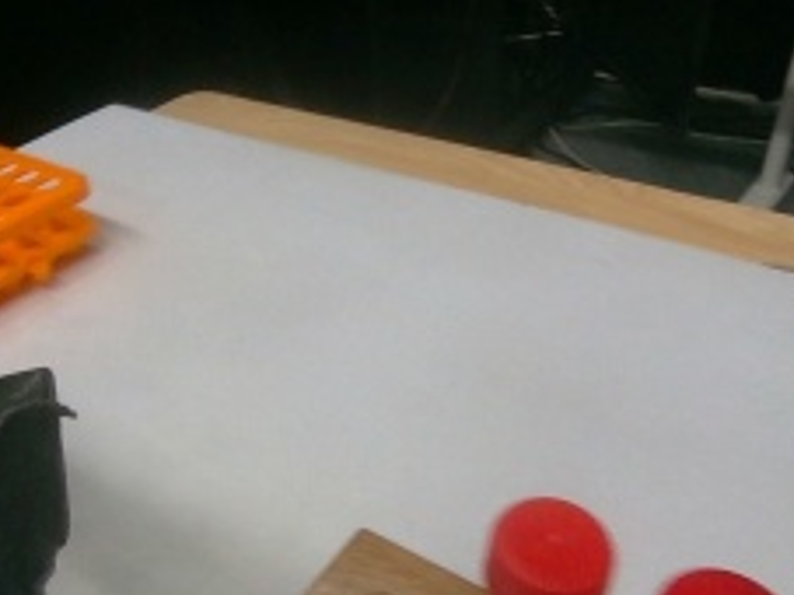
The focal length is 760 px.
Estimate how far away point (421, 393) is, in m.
0.35
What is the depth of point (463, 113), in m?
1.65
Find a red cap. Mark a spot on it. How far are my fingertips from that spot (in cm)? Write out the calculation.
Where the fingertips would meet: at (415, 401), depth ~ 11.2 cm
Red cap: at (550, 561), depth ~ 12.3 cm
Forward = object depth - fingertip depth = 12.3 - 11.2 = 1.1 cm
Right of the fingertips ~ 2.3 cm
Down from the fingertips ~ 2.7 cm
Distance = sqrt(forward**2 + right**2 + down**2) = sqrt(1.1**2 + 2.3**2 + 2.7**2) = 3.7 cm
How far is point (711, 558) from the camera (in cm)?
26.9
